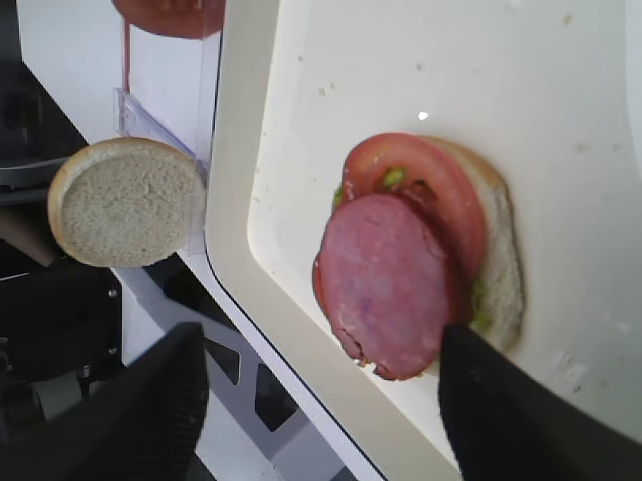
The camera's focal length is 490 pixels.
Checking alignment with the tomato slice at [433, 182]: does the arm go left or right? Right
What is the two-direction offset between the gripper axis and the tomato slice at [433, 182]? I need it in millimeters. Right: 36 mm / up: 30 mm
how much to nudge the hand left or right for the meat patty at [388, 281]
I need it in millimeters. Right: 22 mm
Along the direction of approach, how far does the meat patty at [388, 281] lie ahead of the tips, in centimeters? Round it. ~5 cm
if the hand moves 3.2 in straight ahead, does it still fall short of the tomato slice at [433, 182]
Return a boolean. False
